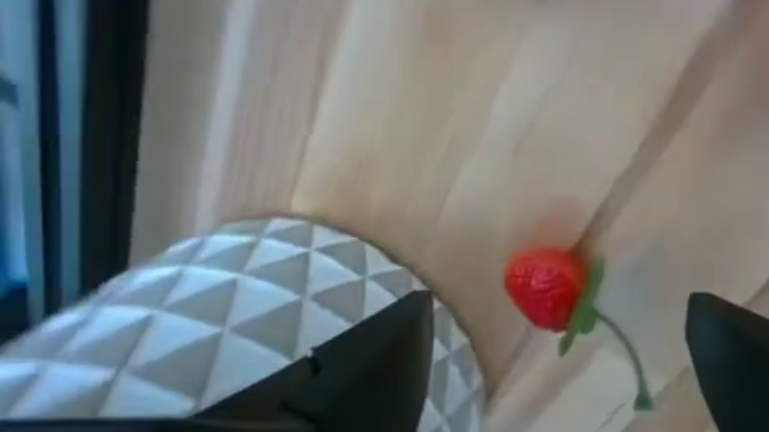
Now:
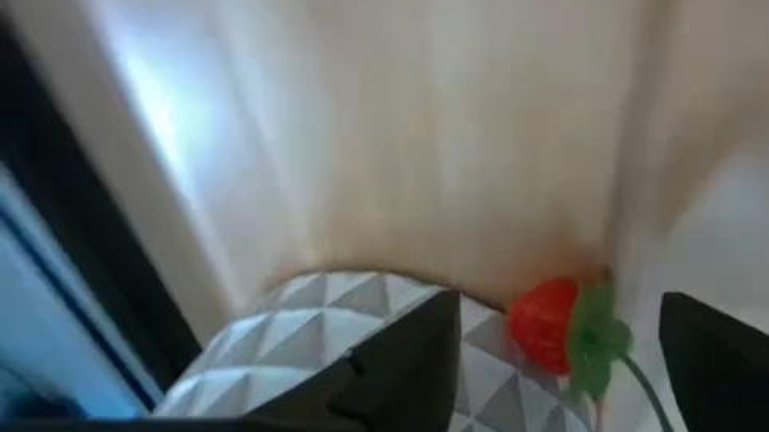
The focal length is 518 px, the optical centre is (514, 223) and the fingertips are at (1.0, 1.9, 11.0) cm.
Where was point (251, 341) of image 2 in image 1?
[236, 255]
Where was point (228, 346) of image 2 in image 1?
[209, 252]
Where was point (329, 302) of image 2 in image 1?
[316, 246]
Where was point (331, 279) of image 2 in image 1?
[316, 229]
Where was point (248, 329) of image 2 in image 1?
[230, 243]
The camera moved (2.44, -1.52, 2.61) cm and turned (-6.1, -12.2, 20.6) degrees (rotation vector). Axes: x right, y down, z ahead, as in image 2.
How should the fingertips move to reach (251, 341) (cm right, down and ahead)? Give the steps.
In image 1: (236, 255)
Lens distortion: small
With the camera's turn undone = (236, 255) rotated by (6.1, 12.2, -20.6) degrees = (381, 269)
Shift in x = 381 − 251 = 130 px
Pixels from centre = 381 − 514 = -133 px
Depth = (focal length × move right − pixels from centre × move ahead) ÷ shift = (518 × 2.44 − (-133) × 2.61) ÷ 130 = (1263.92 − (-347.13)) ÷ 130 = 1611.05 ÷ 130 = 12.4 cm
Right of the camera = (x − centre x) × depth ÷ focal length = (251 − 514) × 12.4 ÷ 518 = -6.3 cm
Down from the camera = (y − centre y) × depth ÷ focal length = (341 − 223) × 12.4 ÷ 518 = 2.8 cm
Offset = (right, down, depth) − fingertips = (-6.3, 2.8, 12.4) − (1.0, 1.9, 11.0) = (-7.3, 0.9, 1.4) cm
Between the fingers? no
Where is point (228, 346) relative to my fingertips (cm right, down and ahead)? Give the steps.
In image 1: (209, 252)
Lens distortion: small
With the camera's turn undone = (209, 252) rotated by (6.1, 12.2, -20.6) degrees = (360, 274)
Shift in x = 360 − 228 = 132 px
Pixels from centre = 360 − 514 = -154 px
Depth = (focal length × move right − pixels from centre × move ahead) ÷ shift = (518 × 2.44 − (-154) × 2.61) ÷ 132 = (1263.92 − (-401.94)) ÷ 132 = 1665.86 ÷ 132 = 12.6 cm
Right of the camera = (x − centre x) × depth ÷ focal length = (228 − 514) × 12.6 ÷ 518 = -7.0 cm
Down from the camera = (y − centre y) × depth ÷ focal length = (346 − 223) × 12.6 ÷ 518 = 3.0 cm
Offset = (right, down, depth) − fingertips = (-7.0, 3.0, 12.6) − (1.0, 1.9, 11.0) = (-8.0, 1.1, 1.6) cm
Between the fingers? no
